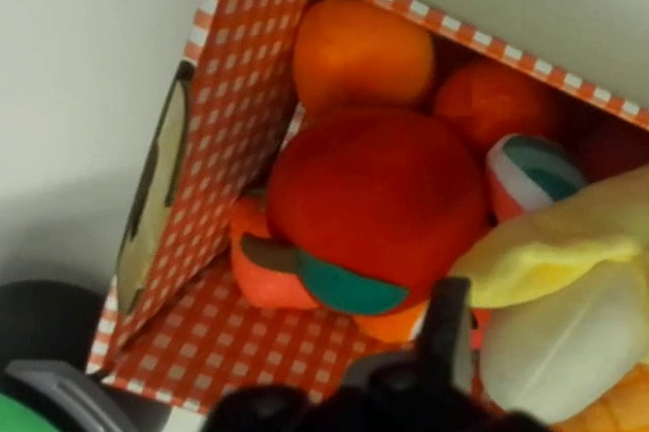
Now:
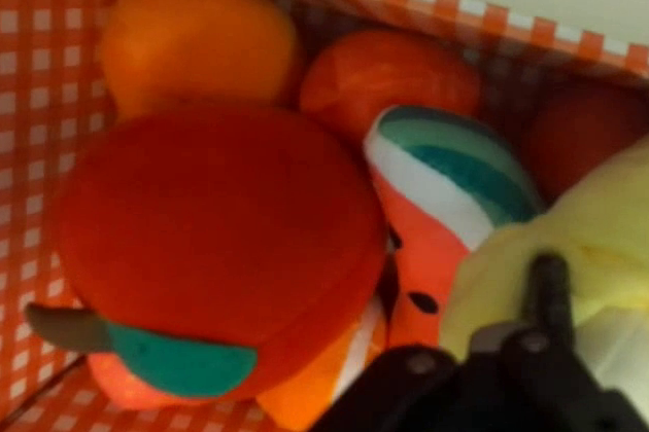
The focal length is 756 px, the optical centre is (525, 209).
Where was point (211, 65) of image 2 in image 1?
[382, 75]
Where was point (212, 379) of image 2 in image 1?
[374, 303]
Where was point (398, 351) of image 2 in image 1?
on the gripper
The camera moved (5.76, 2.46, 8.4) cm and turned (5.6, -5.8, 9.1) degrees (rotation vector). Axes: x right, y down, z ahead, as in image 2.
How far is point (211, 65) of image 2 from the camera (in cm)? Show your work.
Match in image 1: (382, 75)
Lens distortion: small
Without the rotation = (382, 75) rotated by (-5.6, 5.8, -9.1) degrees = (448, 169)
Shift in x = 448 - 211 = 237 px
Pixels from centre = 448 - 525 = -77 px
Depth = (focal length · move right - pixels from centre · move ahead) / shift = (756 · 5.76 - (-77) · 8.4) / 237 = (4354.56 - (-646.8)) / 237 = 5001.36 / 237 = 21.1 cm
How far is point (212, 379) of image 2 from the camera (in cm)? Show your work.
Match in image 1: (374, 303)
Lens distortion: small
Without the rotation = (374, 303) rotated by (-5.6, 5.8, -9.1) degrees = (473, 394)
Shift in x = 473 - 212 = 261 px
Pixels from centre = 473 - 525 = -52 px
Depth = (focal length · move right - pixels from centre · move ahead) / shift = (756 · 5.76 - (-52) · 8.4) / 261 = (4354.56 - (-436.8)) / 261 = 4791.36 / 261 = 18.4 cm
